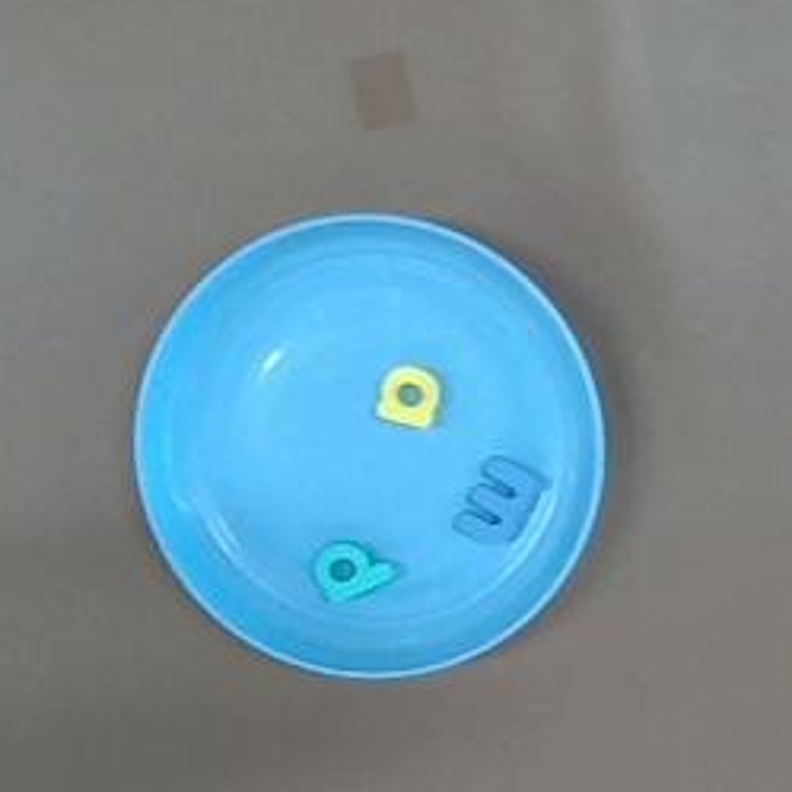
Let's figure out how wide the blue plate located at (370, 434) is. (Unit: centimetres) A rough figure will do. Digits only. 20
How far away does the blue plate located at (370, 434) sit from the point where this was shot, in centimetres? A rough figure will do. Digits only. 54
